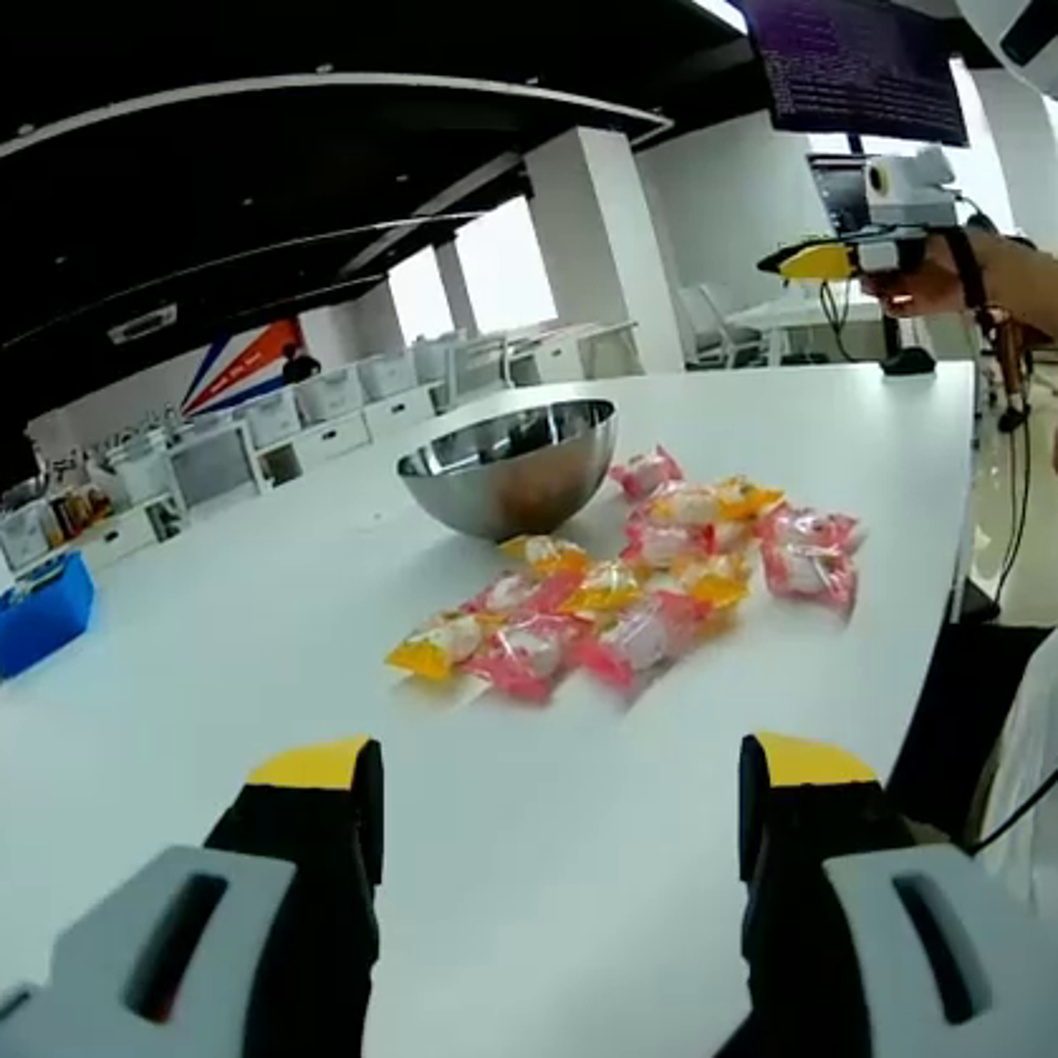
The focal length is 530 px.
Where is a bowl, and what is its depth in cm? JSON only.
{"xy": [501, 478], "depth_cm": 37.8}
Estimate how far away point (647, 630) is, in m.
0.26
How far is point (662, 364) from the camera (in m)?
4.48
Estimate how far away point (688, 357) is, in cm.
466.8
